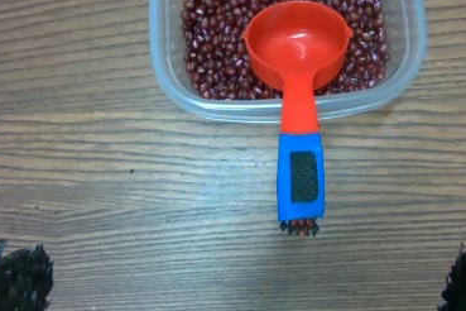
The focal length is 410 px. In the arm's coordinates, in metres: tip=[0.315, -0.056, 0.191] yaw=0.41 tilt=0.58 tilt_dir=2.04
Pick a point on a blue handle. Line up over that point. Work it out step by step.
Blue handle: at (299, 178)
Spot straight below the gripper: (265, 212)
Offset right in the image: about 0.018 m
Offset up in the image: about 0.022 m
Image right, in the arm's axes = (cos(yaw), sin(yaw)) = (cos(0.41), sin(0.41)) = (0.917, 0.399)
Image up, in the arm's axes = (-sin(yaw), cos(yaw)) = (-0.399, 0.917)
Move = offset right * image right + offset up * image up = 0.018 * (0.917, 0.399) + 0.022 * (-0.399, 0.917) = (0.008, 0.027) m
Goal = tip + move = (0.315, -0.056) + (0.008, 0.027) = (0.323, -0.029) m
Distance to move = sqrt(0.008^2 + 0.027^2) = 0.028 m
Lined up before the move (within 0.02 m)? 0.028 >= 0.02, so no
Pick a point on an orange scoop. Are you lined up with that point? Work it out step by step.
Orange scoop: at (297, 34)
Spot straight below the gripper: (265, 212)
Offset right in the image: about 0.023 m
Offset up in the image: about 0.122 m
Image right, in the arm's axes = (cos(yaw), sin(yaw)) = (cos(0.41), sin(0.41)) = (0.917, 0.399)
Image up, in the arm's axes = (-sin(yaw), cos(yaw)) = (-0.399, 0.917)
Move = offset right * image right + offset up * image up = 0.023 * (0.917, 0.399) + 0.122 * (-0.399, 0.917) = (-0.028, 0.121) m
Goal = tip + move = (0.315, -0.056) + (-0.028, 0.121) = (0.287, 0.065) m
Distance to move = sqrt((-0.028)^2 + 0.121^2) = 0.124 m
Lined up (within 0.02 m)? 0.124 >= 0.02, so no
